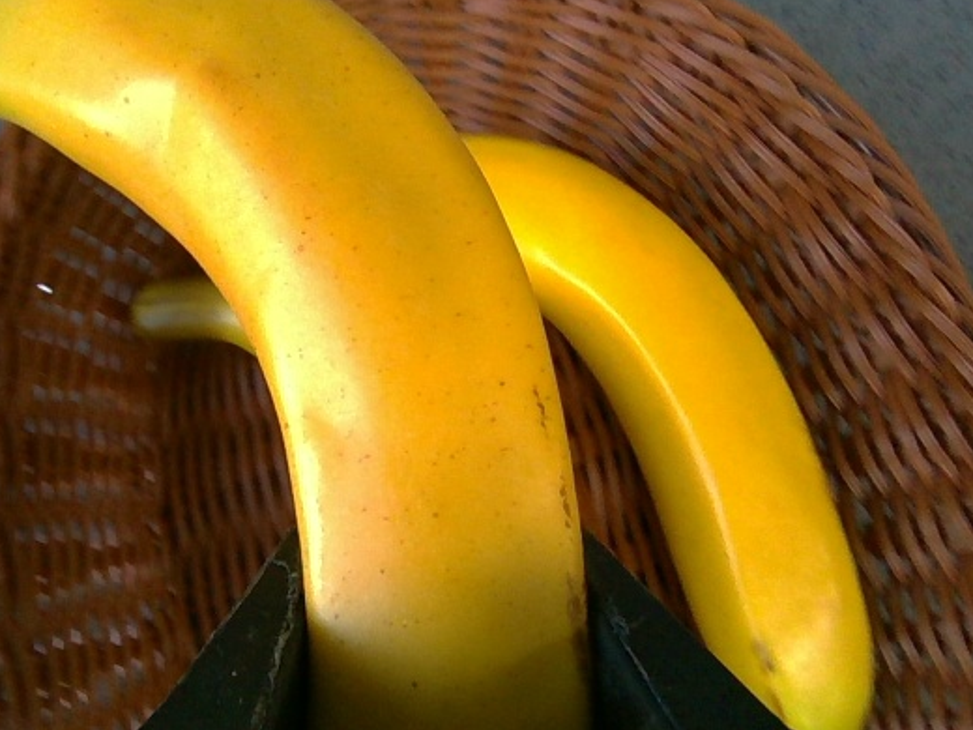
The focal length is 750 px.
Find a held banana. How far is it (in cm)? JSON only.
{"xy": [339, 296], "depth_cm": 8.1}
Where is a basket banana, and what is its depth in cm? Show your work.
Pixel: (680, 392)
Edge pixels: (636, 455), (784, 382)
Size in pixels = sqrt((784 - 636)**2 + (455 - 382)**2) = 165 px
Actual size ~ 3.8 cm
Depth = focal length * actual size / size in pixels = 750 * 3.8 / 165 = 17.3 cm
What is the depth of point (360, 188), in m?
0.082
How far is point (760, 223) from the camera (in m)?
0.200
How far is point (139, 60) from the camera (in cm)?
8.9
